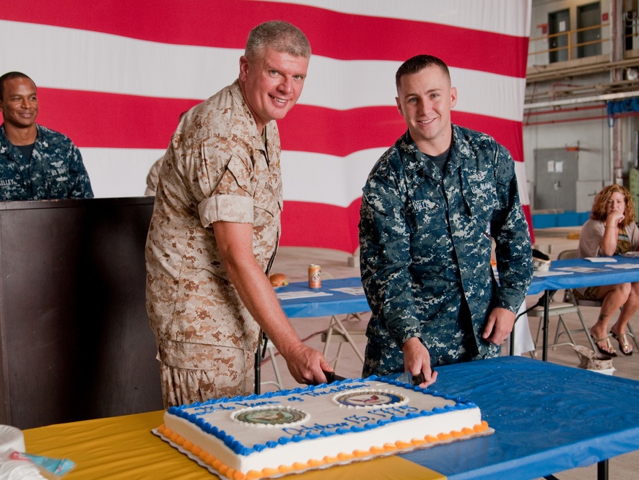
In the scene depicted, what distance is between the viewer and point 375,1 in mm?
7268

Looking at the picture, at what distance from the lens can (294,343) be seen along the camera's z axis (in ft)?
4.97

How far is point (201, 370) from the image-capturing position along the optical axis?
67.0 inches

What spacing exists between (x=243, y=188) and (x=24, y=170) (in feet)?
5.53

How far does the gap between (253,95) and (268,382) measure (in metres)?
2.33

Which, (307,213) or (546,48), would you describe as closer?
(307,213)

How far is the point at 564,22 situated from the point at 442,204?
19.3m

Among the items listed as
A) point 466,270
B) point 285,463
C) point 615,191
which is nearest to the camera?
point 285,463

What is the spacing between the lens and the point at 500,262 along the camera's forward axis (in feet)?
7.13

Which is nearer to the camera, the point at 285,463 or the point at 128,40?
the point at 285,463

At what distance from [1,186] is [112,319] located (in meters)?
0.86

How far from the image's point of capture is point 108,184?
5.80 m

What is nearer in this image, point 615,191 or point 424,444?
point 424,444

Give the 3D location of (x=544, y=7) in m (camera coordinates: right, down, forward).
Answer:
(6.29, -6.51, 19.59)

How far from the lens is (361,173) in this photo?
720 centimetres

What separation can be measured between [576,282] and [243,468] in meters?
3.45

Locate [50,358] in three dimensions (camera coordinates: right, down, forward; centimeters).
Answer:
(-90, 40, 232)

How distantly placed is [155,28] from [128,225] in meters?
4.00

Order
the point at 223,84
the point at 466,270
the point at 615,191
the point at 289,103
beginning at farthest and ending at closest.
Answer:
the point at 223,84 → the point at 615,191 → the point at 466,270 → the point at 289,103

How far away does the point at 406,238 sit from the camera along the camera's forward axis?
6.45 feet

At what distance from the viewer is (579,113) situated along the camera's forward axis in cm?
1893

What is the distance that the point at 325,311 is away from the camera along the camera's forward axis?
3.38 meters

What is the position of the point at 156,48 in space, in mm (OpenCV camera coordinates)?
(-1414, -1655, 6001)
